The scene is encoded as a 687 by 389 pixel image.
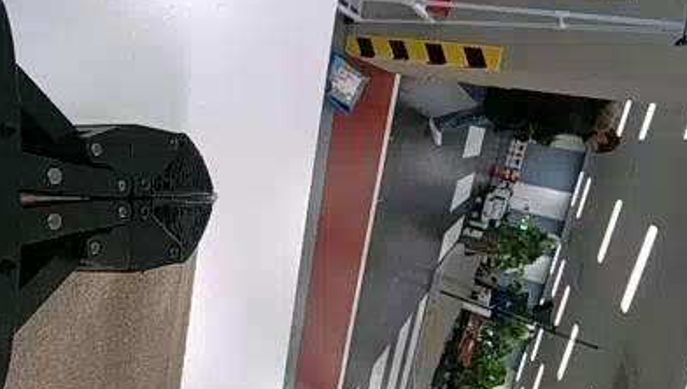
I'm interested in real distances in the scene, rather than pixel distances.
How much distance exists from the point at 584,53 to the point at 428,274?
15.952ft

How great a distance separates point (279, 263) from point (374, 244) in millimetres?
2918

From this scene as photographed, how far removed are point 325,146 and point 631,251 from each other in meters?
5.736

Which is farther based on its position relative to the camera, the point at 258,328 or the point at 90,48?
the point at 258,328

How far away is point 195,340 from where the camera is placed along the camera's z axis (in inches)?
14.21

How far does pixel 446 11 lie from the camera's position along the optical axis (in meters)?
1.651

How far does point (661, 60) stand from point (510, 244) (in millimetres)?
7680

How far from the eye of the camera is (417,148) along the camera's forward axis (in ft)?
12.512

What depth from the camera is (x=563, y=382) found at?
7.315 m

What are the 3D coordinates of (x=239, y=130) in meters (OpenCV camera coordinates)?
(-0.095, -0.058, 0.344)

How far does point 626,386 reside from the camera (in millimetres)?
4501

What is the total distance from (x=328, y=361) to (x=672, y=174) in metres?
5.057

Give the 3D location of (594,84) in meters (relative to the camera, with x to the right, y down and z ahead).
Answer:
(1.185, -0.517, 1.795)

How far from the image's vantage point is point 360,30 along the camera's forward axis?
77.57 inches

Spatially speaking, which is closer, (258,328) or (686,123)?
(258,328)

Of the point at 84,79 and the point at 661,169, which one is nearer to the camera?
the point at 84,79

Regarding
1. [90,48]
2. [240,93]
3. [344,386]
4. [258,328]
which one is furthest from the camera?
[344,386]

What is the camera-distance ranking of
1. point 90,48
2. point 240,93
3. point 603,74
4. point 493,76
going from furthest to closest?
1. point 493,76
2. point 603,74
3. point 240,93
4. point 90,48

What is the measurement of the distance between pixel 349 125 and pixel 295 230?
1945 millimetres

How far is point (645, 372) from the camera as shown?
4116mm

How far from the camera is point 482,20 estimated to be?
5.499 feet

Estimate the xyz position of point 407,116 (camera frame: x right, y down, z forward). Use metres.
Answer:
(0.549, -0.671, 3.285)

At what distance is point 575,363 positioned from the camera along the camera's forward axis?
6.881 m
